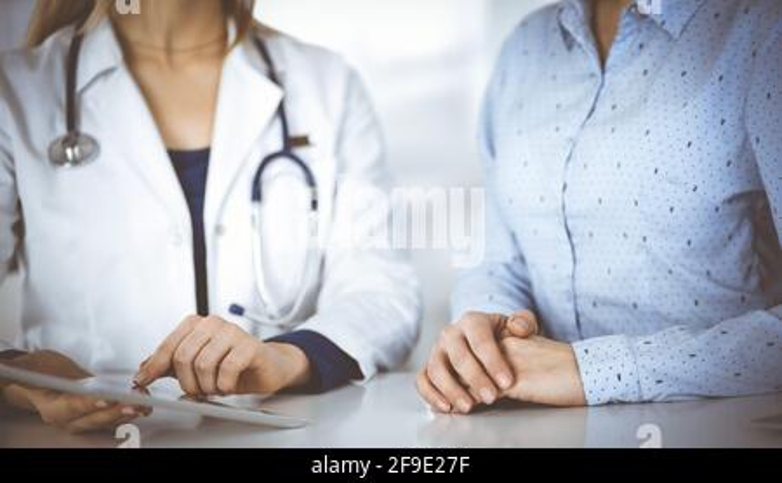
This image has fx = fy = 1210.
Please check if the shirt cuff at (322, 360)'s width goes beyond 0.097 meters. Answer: nope
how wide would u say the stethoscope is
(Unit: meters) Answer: Just about 0.206 meters.
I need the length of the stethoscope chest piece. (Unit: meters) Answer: I make the stethoscope chest piece about 0.044 meters.
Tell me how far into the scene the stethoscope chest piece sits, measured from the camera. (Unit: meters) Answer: Maybe 1.049 meters.
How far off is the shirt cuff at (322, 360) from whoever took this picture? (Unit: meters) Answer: I'd say 1.045 meters.
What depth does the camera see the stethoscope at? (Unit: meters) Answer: Close to 1.053 meters.
